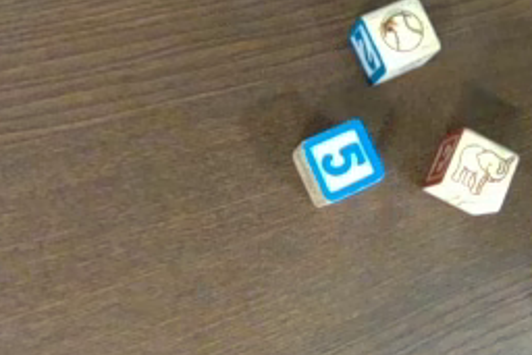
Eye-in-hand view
Measured across, the elephant cube seen at (470, 173) comes to thirty-six millimetres.
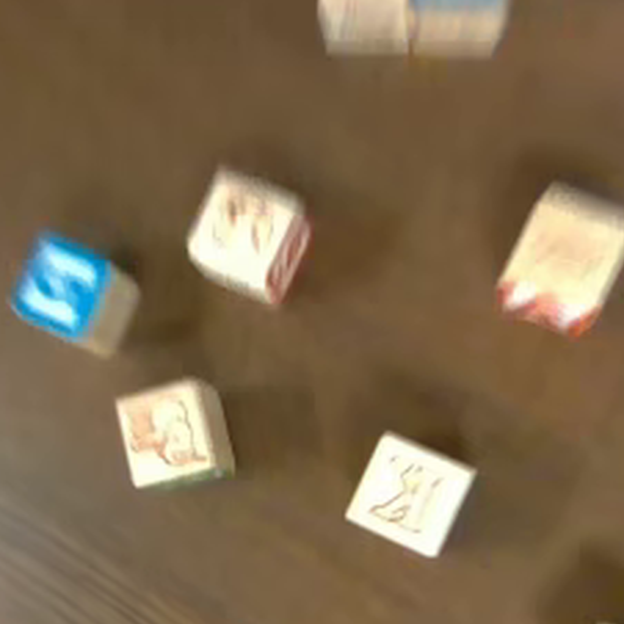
Measured across, the pale box seen at (412, 487) comes to thirty-two millimetres.
